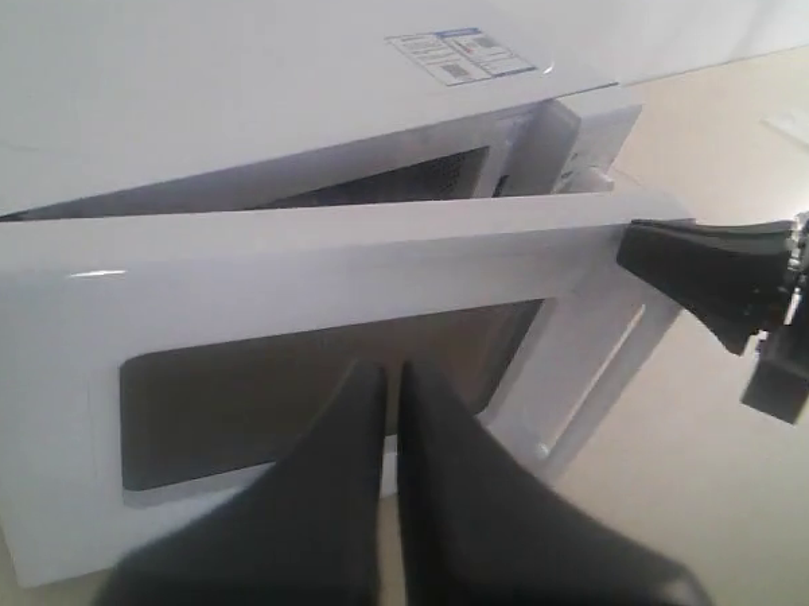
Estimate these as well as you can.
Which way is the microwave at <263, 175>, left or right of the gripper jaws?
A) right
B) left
B
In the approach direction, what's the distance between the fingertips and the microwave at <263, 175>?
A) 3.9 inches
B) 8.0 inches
B
